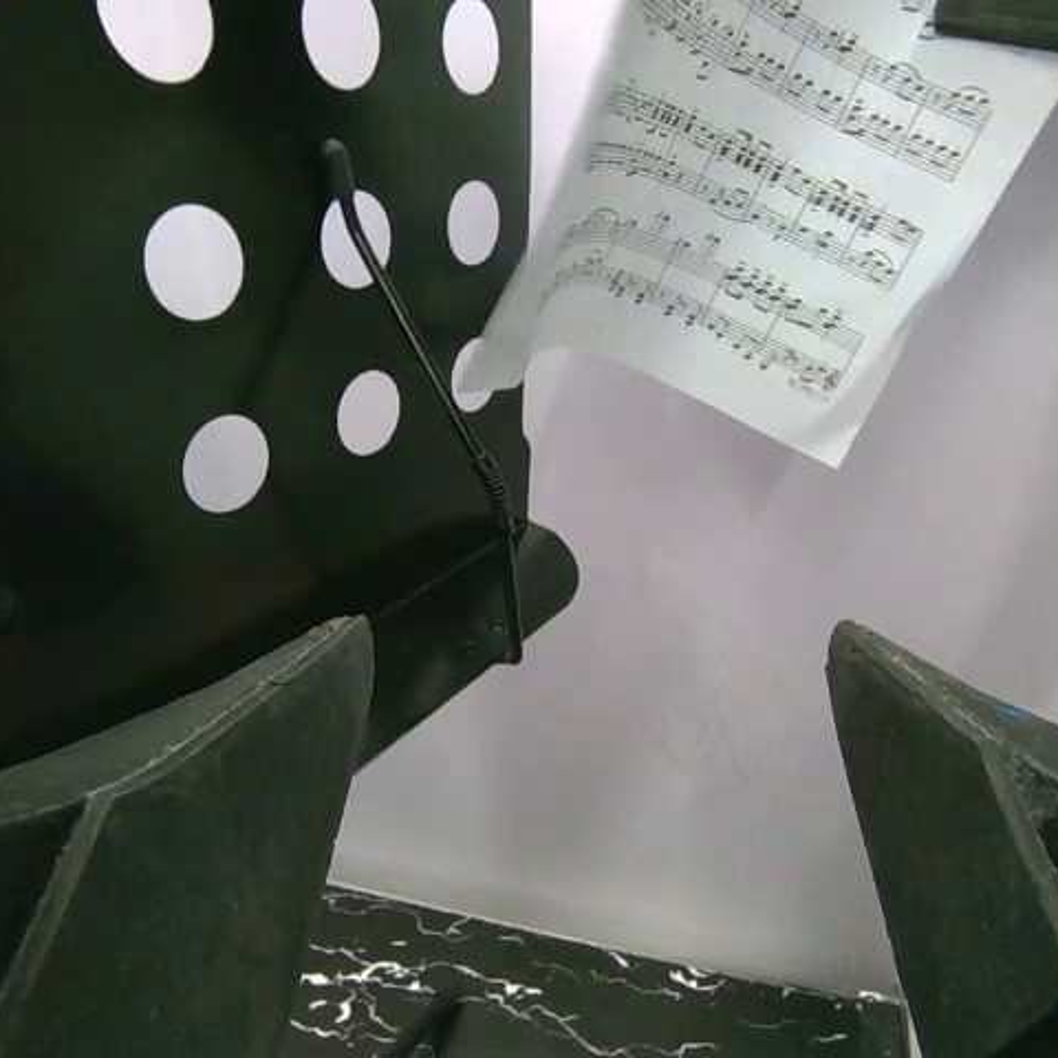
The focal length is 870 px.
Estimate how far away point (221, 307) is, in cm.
17.6
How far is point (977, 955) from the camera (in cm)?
9.1
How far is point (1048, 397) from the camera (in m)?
0.444
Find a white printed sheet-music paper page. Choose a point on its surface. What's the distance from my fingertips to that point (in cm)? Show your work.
Where the fingertips would meet: pixel (598, 641), depth: about 14.9 cm
White printed sheet-music paper page: pixel (790, 166), depth: about 29.9 cm
Ahead = object depth - fingertip depth = 29.9 - 14.9 = 15.0 cm
Right of the fingertips: about 6.5 cm
Down from the fingertips: about -14.7 cm
Distance = sqrt(ahead^2 + right^2 + down^2) = sqrt(15.0^2 + 6.5^2 + (-14.7)^2) = 22.0 cm
